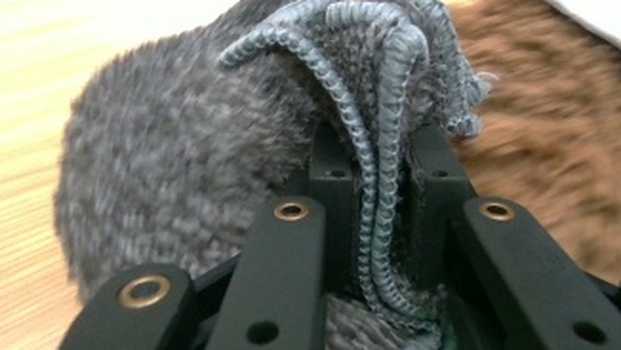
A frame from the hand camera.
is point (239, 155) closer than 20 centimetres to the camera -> yes
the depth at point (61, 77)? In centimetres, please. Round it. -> 24
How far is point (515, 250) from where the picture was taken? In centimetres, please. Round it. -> 6
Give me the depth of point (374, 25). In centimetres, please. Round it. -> 9
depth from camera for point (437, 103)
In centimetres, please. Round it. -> 10
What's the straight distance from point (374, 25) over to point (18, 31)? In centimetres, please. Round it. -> 27
